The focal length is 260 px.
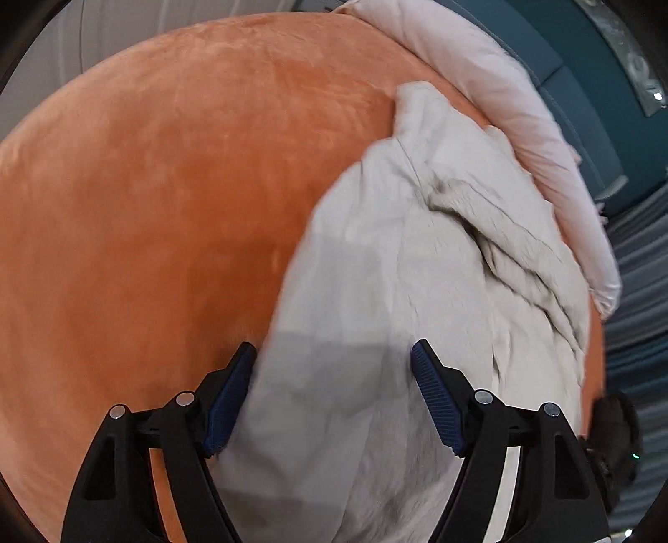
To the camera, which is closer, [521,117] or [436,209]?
[436,209]

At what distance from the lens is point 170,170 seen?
4.38 inches

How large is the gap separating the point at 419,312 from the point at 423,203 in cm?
7.8

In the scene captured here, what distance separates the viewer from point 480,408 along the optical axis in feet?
0.216

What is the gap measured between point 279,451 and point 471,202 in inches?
7.41

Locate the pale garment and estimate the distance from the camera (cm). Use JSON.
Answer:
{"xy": [397, 292], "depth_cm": 13.2}

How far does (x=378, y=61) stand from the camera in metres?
0.324

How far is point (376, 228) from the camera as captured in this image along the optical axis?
0.140 meters

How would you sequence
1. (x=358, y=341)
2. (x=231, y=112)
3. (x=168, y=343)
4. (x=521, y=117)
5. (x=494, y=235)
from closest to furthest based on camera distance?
1. (x=168, y=343)
2. (x=358, y=341)
3. (x=231, y=112)
4. (x=494, y=235)
5. (x=521, y=117)

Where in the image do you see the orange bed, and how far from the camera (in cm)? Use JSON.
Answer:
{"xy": [166, 188], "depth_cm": 10.8}

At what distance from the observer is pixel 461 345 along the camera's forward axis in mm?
136

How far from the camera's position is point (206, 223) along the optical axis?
0.114m

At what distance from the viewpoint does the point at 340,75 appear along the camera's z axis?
233 mm

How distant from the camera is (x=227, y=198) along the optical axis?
12.4 centimetres

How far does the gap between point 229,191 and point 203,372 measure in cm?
9.2

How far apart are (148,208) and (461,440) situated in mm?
161

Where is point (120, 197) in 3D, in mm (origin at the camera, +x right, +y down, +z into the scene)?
(-110, -42, 93)

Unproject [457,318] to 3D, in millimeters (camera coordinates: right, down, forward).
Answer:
(73, 23, 142)

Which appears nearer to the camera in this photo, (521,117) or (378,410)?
(378,410)
